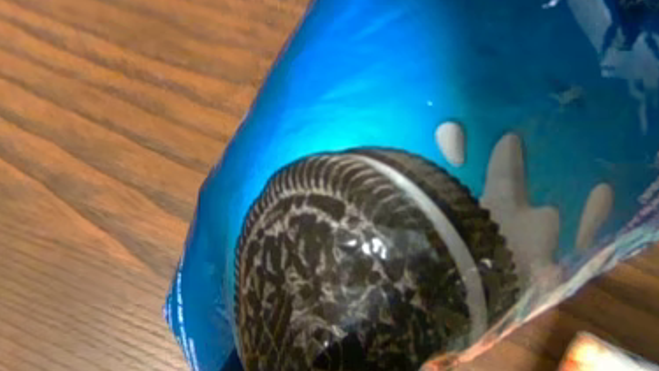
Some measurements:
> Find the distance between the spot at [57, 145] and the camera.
19.4 cm
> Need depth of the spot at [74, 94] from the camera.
19.5 cm
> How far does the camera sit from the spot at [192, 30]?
19.2 cm
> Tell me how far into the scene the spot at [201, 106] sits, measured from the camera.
19.0 cm
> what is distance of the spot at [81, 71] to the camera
19.5 cm
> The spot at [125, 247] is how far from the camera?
18.9 cm
